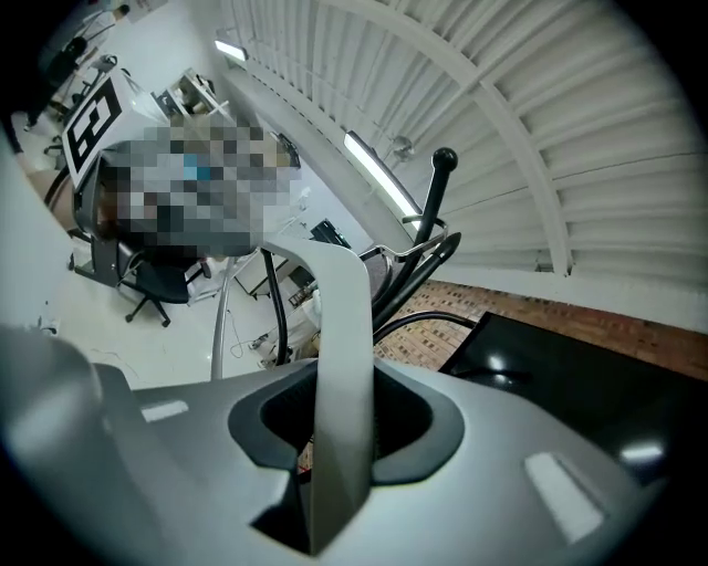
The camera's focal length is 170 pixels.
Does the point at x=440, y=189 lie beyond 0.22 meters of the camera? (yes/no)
No.

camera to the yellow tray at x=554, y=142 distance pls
Not found.

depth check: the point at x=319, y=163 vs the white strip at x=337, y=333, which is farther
The point at x=319, y=163.

